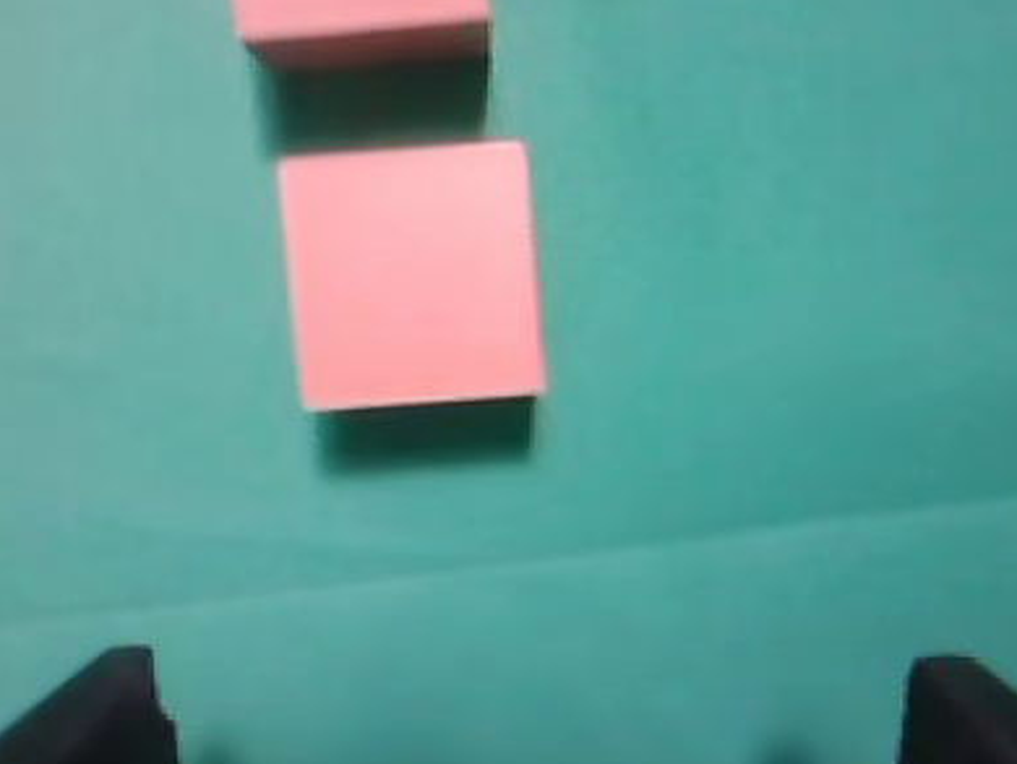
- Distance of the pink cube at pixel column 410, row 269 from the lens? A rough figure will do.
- 0.15 meters
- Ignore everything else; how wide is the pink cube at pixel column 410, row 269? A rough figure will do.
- 0.03 meters
